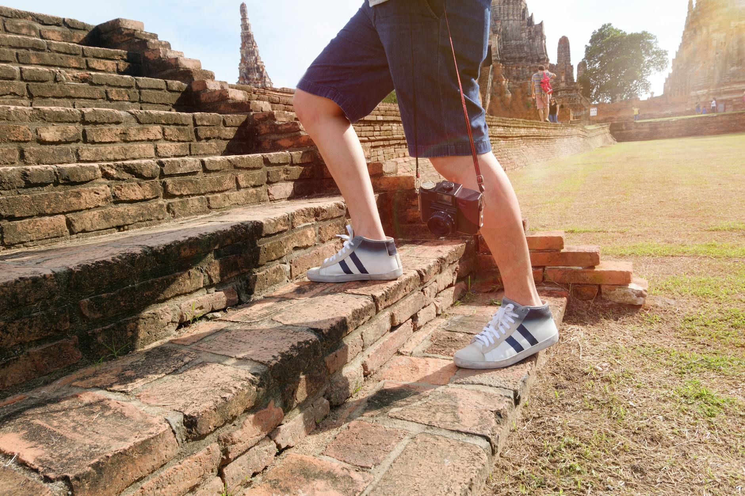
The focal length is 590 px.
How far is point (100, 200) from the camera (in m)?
1.698
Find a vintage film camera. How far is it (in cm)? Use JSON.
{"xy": [451, 208], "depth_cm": 130.0}
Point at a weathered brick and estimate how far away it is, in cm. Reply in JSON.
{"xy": [268, 347], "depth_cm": 117.2}
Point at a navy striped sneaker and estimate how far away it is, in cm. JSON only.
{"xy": [509, 337], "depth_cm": 135.6}
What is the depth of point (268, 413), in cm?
109.8
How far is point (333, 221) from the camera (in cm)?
188.0
